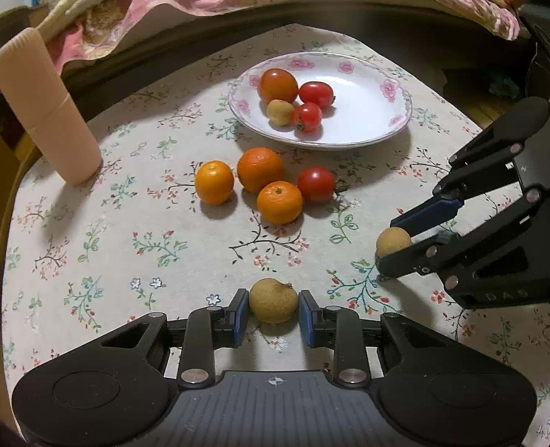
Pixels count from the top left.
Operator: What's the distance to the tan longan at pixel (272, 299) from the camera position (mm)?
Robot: It's roughly 144mm from the lens.
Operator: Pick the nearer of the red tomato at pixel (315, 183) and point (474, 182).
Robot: Looks like point (474, 182).
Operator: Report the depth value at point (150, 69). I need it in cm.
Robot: It's about 29.1cm away.
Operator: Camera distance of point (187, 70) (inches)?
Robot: Around 12.5in.
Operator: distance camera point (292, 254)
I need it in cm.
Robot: Point (292, 254) sits about 18.7cm away.
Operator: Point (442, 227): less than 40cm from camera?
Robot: Yes.
